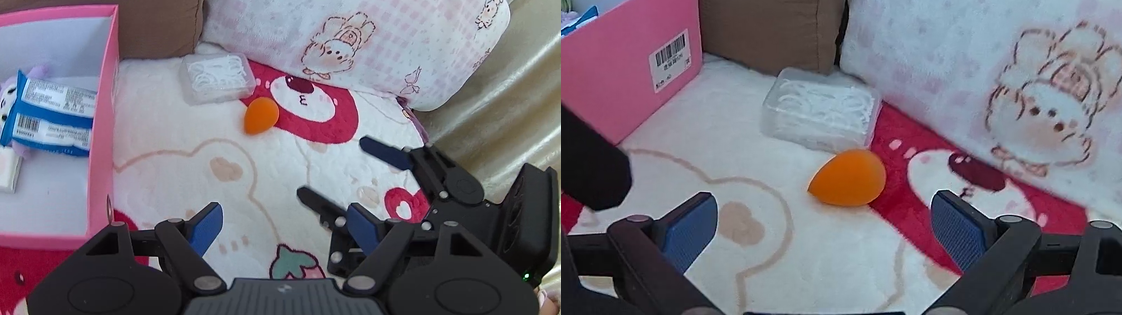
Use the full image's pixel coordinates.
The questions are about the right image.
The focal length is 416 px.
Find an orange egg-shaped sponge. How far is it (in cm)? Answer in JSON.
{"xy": [848, 177], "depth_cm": 27.6}
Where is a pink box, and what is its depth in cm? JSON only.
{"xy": [615, 59], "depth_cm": 27.5}
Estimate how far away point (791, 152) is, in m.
0.33
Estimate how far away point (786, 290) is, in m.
0.23
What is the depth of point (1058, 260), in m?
0.08
